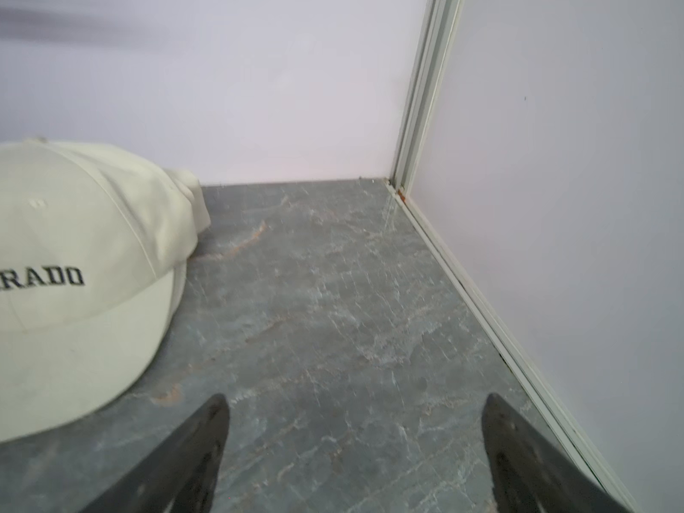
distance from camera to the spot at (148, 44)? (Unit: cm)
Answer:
34.7 cm
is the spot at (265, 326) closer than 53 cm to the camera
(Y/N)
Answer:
Y
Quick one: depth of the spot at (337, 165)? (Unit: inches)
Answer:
19.7 in
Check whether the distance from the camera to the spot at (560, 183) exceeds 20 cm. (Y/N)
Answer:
Y
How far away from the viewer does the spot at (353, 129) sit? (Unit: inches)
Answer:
18.5 in
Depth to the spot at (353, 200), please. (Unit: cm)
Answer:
47.6 cm
